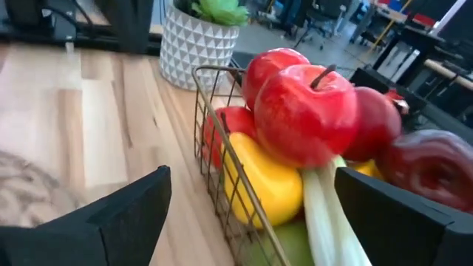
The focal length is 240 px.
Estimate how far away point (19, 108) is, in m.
0.289
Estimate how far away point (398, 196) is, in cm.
7.5
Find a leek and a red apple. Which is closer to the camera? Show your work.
Leek: at (337, 250), depth ≈ 14.0 cm
Red apple: at (273, 60), depth ≈ 23.8 cm
Depths: 14.0 < 23.8
Closer: leek
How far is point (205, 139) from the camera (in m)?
0.261
